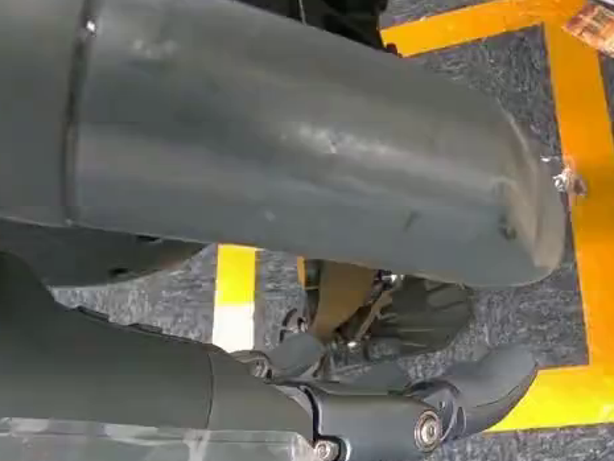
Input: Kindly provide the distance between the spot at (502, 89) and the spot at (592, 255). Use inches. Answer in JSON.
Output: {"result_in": 10.8}
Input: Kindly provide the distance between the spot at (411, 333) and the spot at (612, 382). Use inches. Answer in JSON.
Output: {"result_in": 9.2}
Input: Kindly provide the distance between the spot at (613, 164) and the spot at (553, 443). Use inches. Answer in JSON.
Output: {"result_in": 13.6}
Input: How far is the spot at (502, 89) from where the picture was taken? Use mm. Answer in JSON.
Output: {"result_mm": 781}
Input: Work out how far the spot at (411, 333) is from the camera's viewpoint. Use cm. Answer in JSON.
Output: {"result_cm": 68.6}
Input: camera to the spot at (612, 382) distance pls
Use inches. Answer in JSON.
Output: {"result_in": 22.9}
